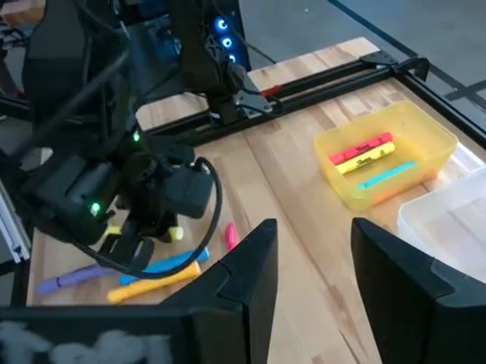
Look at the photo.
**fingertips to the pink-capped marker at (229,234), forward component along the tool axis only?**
Around 0.325 metres to go.

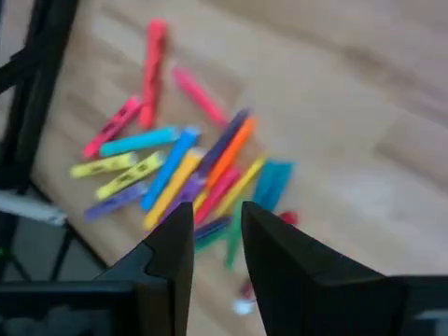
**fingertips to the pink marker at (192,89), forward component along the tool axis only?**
Around 0.243 metres to go.

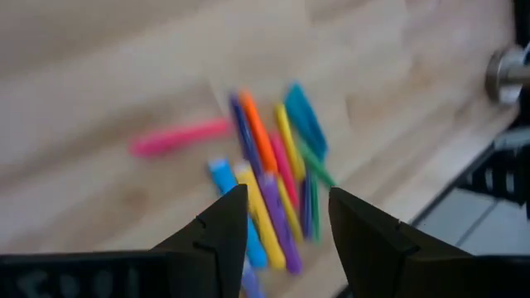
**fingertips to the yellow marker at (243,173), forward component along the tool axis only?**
Around 0.130 metres to go.

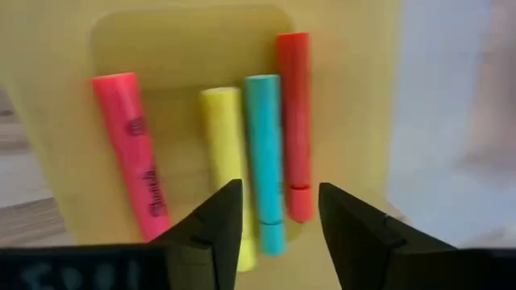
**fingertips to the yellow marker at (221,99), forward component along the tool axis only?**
Around 0.035 metres to go.

